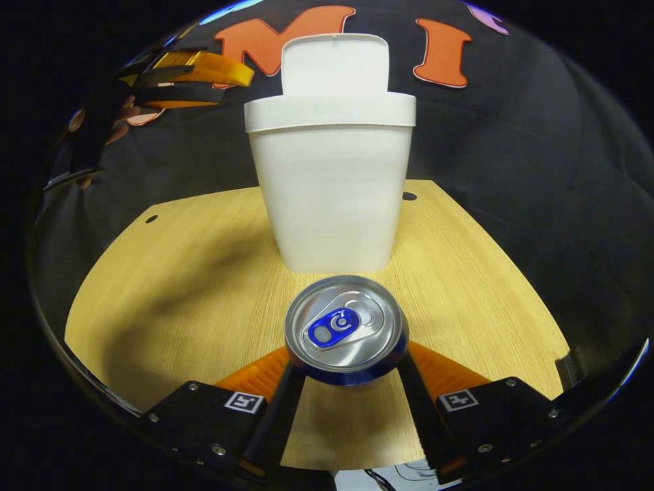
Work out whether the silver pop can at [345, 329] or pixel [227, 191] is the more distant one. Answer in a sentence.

Comparing pixel [227, 191] and the silver pop can at [345, 329], the more distant object is pixel [227, 191].

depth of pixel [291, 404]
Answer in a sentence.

Relative to the camera, pixel [291, 404] sits at a depth of 7 cm.

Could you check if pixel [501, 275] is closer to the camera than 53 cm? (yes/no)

yes

